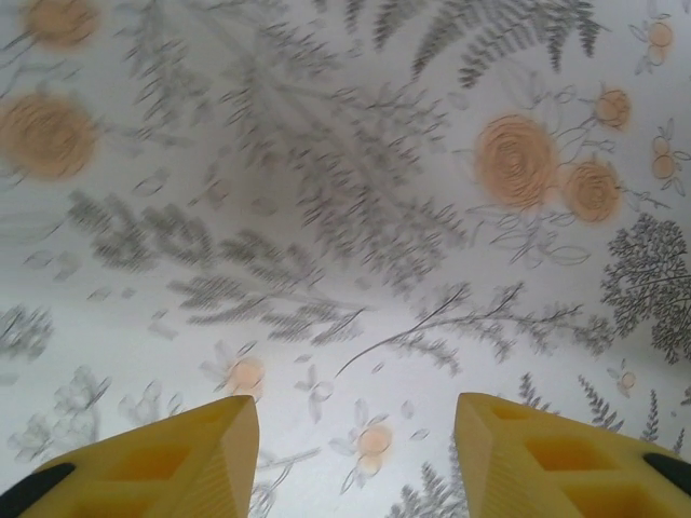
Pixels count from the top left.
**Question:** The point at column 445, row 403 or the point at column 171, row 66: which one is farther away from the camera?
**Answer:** The point at column 445, row 403.

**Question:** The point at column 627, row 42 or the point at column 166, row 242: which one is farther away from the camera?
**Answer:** The point at column 627, row 42.

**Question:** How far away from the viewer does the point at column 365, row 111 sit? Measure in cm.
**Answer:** 16.3 centimeters.

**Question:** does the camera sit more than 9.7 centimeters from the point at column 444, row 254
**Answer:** Yes.

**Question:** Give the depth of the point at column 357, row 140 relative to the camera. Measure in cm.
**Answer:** 16.2 centimeters.

